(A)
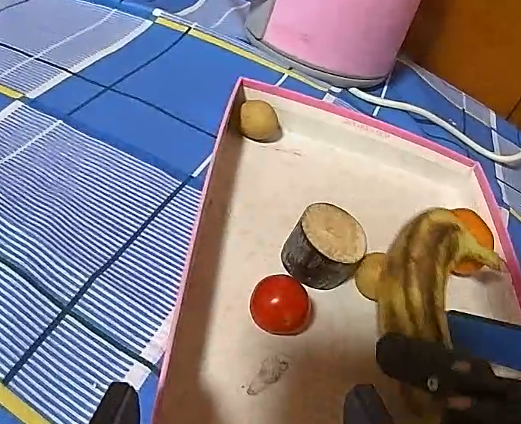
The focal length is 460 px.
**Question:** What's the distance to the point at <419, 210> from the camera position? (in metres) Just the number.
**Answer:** 0.302

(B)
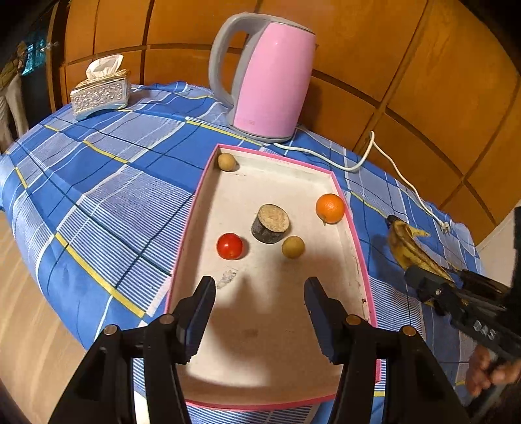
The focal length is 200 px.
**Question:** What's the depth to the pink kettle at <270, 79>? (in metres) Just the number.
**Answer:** 0.263

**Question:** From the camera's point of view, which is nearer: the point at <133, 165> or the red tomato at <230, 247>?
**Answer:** red tomato at <230, 247>

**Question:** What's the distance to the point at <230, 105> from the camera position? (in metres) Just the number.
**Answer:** 0.316

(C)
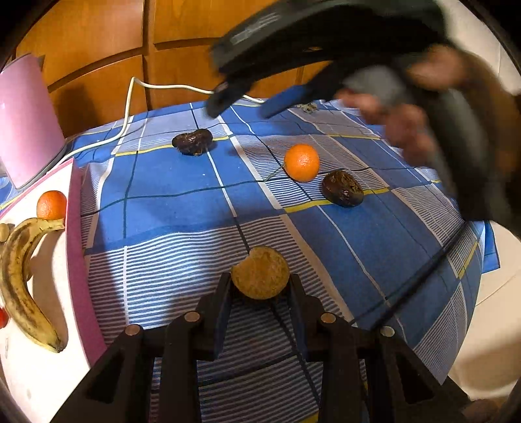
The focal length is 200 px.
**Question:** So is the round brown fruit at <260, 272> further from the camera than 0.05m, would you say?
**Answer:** yes

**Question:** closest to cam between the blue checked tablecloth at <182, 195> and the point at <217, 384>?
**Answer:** point at <217, 384>

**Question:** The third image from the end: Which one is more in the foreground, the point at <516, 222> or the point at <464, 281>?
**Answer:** point at <464, 281>

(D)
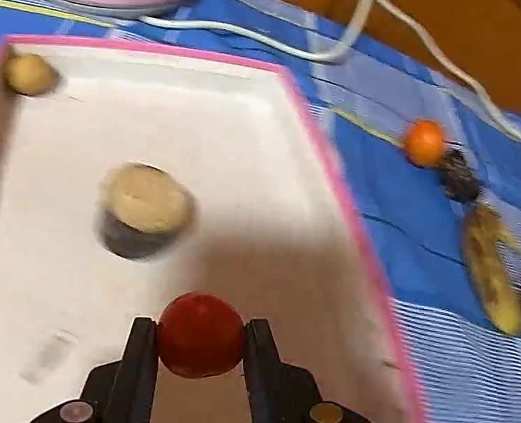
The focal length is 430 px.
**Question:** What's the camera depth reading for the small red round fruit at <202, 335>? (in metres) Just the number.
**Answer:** 0.113

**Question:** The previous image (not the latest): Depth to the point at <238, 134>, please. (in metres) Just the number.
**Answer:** 0.272

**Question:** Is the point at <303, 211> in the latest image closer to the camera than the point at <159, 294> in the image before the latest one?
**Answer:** no

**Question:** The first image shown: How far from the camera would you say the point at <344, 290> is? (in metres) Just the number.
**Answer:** 0.233

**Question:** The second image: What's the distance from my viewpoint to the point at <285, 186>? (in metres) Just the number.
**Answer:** 0.291

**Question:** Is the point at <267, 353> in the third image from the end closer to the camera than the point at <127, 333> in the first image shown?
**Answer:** yes

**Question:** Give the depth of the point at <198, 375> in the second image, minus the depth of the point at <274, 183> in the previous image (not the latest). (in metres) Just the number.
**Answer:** -0.081

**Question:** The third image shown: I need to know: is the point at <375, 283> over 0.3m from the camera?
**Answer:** no

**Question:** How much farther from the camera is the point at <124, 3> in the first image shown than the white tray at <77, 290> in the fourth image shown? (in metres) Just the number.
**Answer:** 0.227

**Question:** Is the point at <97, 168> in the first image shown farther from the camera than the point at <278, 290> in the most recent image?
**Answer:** yes

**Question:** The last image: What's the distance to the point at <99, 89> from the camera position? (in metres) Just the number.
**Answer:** 0.249

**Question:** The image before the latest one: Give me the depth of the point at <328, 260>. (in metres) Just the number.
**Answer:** 0.144

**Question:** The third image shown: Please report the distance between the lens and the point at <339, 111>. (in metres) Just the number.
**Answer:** 0.457

